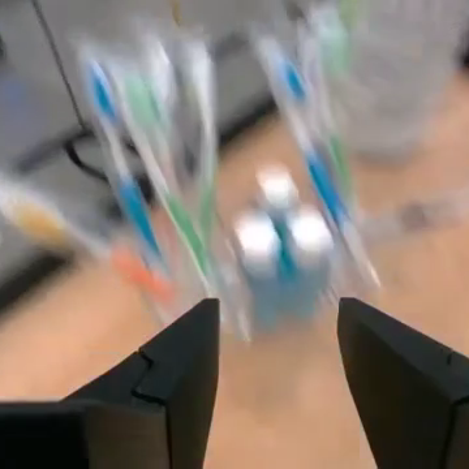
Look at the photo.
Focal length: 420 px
In the real world, how wide is the white cap at (310,233)?
A: 1 cm
B: 2 cm
Answer:
B
I'd like the distance from the camera to the slim toothbrush at (288,85).
A: 14 cm
B: 52 cm
C: 22 cm
D: 34 cm
Answer:
C
Please report the distance between the lens and the white cap at (310,233).
A: 51 cm
B: 24 cm
C: 236 cm
D: 110 cm
Answer:
B
Could you tell me how long the white cap at (310,233) is in the real world?
A: 6 cm
B: 3 cm
Answer:
B
